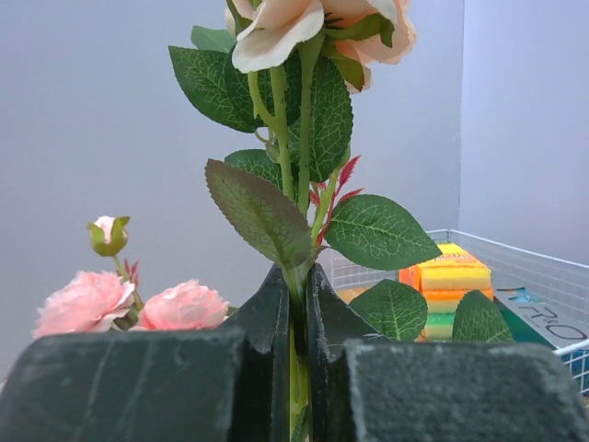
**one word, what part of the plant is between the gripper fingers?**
Stem

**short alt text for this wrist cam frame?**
Gripper with artificial flower stems

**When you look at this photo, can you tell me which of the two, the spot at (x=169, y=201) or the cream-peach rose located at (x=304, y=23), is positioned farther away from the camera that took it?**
The spot at (x=169, y=201).

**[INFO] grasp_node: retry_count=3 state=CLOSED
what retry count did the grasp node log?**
The grasp node logged a retry count of 3.

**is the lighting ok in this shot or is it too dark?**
The lighting is fine, bright and fairly even.

